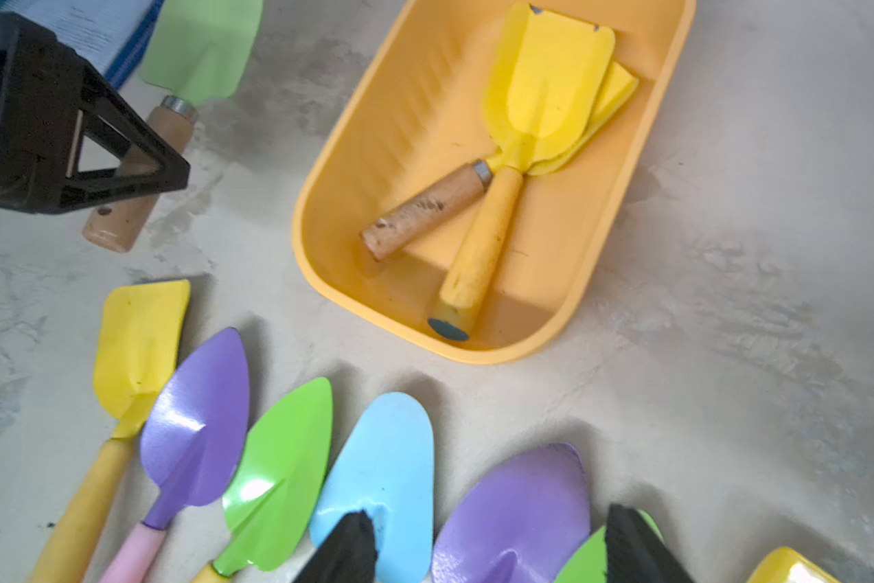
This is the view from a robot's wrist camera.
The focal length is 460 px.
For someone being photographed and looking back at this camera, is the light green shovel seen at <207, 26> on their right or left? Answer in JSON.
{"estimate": "right"}
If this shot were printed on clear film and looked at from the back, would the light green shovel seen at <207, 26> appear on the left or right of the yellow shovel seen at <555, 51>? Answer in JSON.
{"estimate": "right"}
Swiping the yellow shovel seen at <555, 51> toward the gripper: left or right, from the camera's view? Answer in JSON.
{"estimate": "left"}
